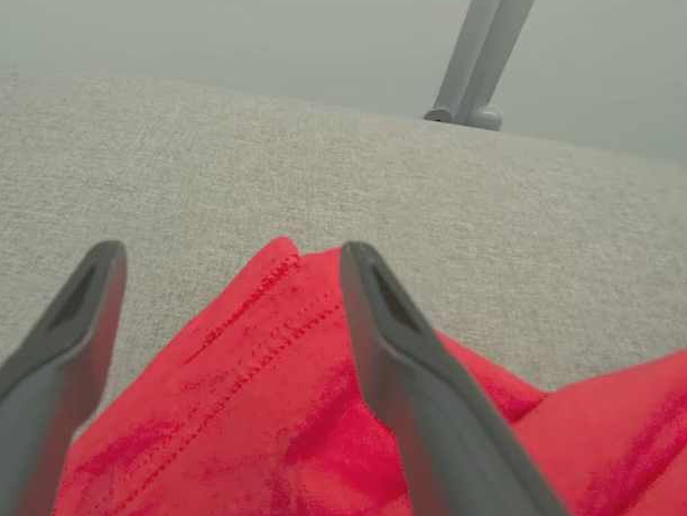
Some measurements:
Question: How much distance separates the camera from point (662, 316) in millimeters? A rough figure will do.
Answer: 264

Question: How much distance separates the camera from the shirt at (226, 383) in millimeters? A rough figure will do.
Answer: 177

Question: How much distance separates the camera from point (646, 312) in millimeters? A rough figure will do.
Answer: 264

Question: How much distance separates the camera from point (619, 174) in millimeters? A rough figure will do.
Answer: 379

